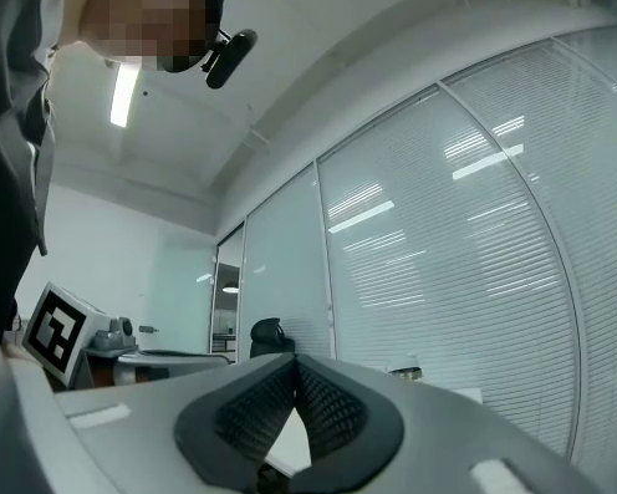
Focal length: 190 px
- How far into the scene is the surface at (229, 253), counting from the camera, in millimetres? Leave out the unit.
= 2600
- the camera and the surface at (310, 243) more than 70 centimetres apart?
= Yes
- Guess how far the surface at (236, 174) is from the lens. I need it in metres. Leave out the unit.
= 2.843
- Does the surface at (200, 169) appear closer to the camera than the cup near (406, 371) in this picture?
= No
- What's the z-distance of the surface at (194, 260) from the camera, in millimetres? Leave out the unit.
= 2366
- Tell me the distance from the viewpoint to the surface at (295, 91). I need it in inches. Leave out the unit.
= 75.8
